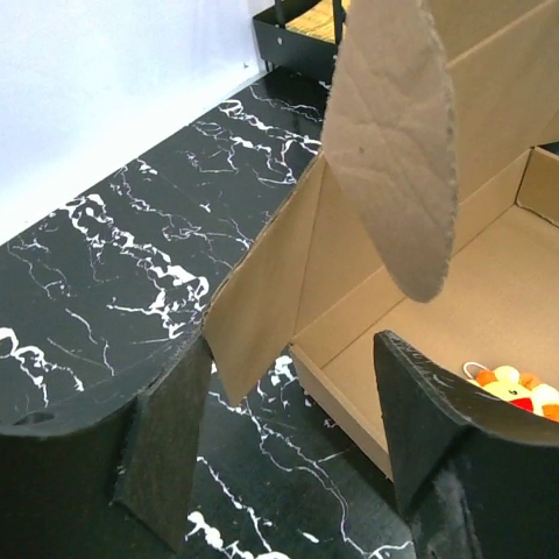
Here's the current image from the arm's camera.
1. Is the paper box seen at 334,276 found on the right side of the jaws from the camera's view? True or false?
True.
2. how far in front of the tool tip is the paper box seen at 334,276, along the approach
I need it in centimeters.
8.2
